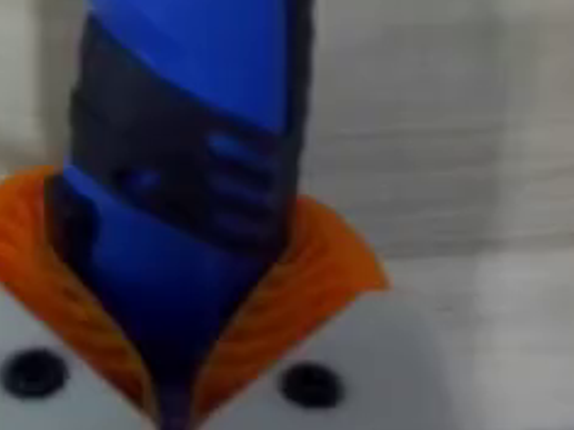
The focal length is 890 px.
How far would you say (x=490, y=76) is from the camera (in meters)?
0.26

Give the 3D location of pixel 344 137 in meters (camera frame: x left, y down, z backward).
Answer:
(-0.016, -0.023, -0.260)

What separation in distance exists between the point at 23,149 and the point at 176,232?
9.6cm

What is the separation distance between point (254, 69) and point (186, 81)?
1.3cm

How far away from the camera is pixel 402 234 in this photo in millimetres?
284

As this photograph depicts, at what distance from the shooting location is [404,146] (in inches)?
10.46

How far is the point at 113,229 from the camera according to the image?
167 mm

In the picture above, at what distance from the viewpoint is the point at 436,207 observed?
0.920 feet

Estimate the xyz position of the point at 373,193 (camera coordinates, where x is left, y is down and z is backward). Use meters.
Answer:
(-0.025, -0.007, -0.273)

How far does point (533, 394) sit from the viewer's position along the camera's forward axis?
13.10 inches

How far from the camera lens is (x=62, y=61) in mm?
230

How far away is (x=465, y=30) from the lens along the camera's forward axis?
0.813 ft

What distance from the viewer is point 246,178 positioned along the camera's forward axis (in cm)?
16.5

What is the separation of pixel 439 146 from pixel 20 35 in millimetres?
124

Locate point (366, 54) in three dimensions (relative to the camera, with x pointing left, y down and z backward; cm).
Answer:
(-2.1, -4.4, -24.7)
